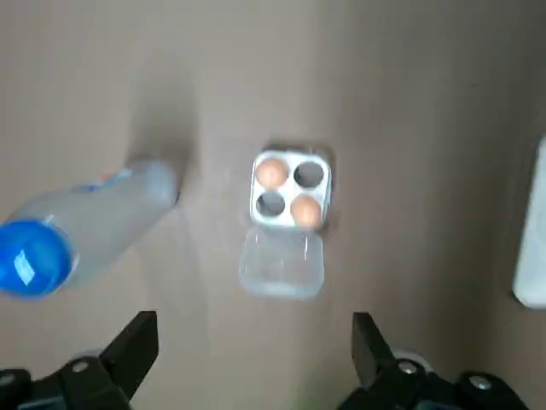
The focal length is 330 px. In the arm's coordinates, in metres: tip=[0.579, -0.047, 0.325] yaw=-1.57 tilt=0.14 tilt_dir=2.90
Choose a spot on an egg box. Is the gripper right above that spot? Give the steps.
Egg box: at (291, 187)
Spot straight below the gripper: (279, 188)
Gap right in the image: about 0.015 m
Gap up in the image: about 0.001 m
Image right, in the arm's axes = (cos(yaw), sin(yaw)) = (cos(-1.57), sin(-1.57)) = (0.001, -1.000)
Image up, in the arm's axes = (-sin(yaw), cos(yaw)) = (1.000, 0.001)
Move = gap right * image right + gap up * image up = 0.015 * (0.001, -1.000) + 0.001 * (1.000, 0.001) = (0.001, -0.015) m
Goal = tip + move = (0.579, -0.047) + (0.001, -0.015) = (0.580, -0.062) m
Length of the move = sqrt(0.001^2 + (-0.015)^2) = 0.015 m
Lined up (within 0.02 m)? 0.015 < 0.02, so yes
